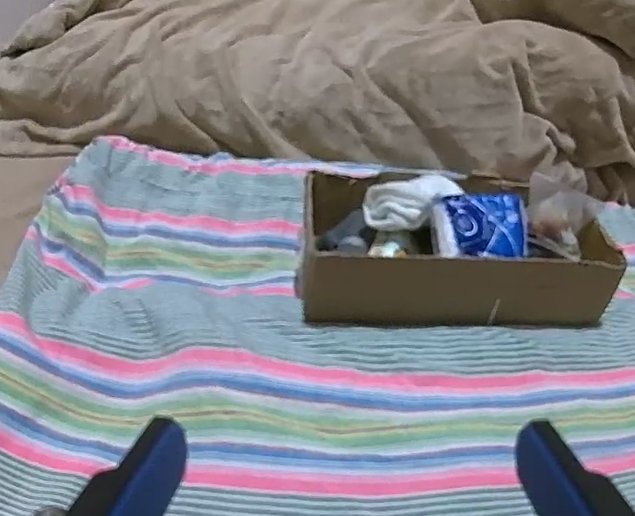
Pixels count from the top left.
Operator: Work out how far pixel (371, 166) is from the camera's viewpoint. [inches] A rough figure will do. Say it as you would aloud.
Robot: twenty inches
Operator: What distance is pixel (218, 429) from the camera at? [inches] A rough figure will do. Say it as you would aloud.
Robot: ten inches
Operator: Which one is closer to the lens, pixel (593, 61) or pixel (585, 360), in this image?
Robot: pixel (585, 360)
